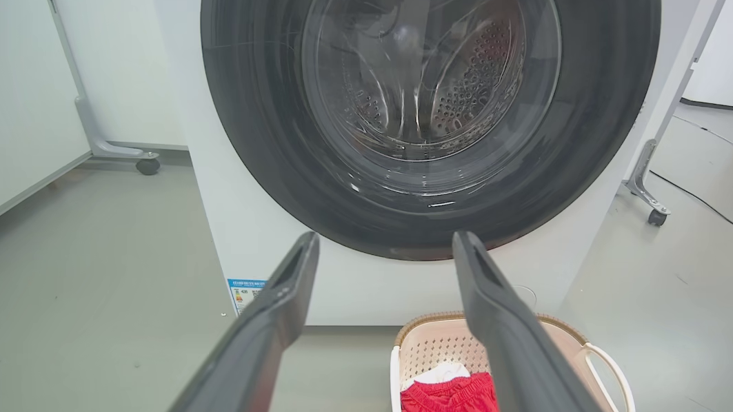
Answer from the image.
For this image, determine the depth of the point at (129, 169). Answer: about 1179 mm
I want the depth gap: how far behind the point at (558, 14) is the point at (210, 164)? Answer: about 92 mm
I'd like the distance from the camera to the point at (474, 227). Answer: about 458 mm
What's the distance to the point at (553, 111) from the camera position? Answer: about 405 mm
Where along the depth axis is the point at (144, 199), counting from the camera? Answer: about 1019 mm
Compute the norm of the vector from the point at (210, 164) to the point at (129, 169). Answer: about 947 mm
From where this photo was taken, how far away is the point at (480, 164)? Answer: about 459 mm
